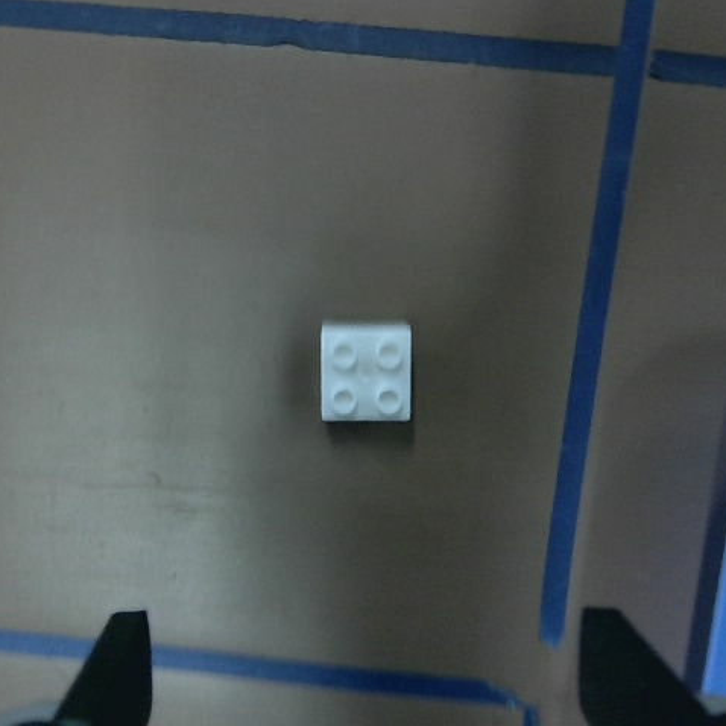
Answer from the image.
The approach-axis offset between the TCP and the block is 10.2 cm.
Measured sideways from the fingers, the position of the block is 0.8 cm to the right.
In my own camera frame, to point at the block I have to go up.
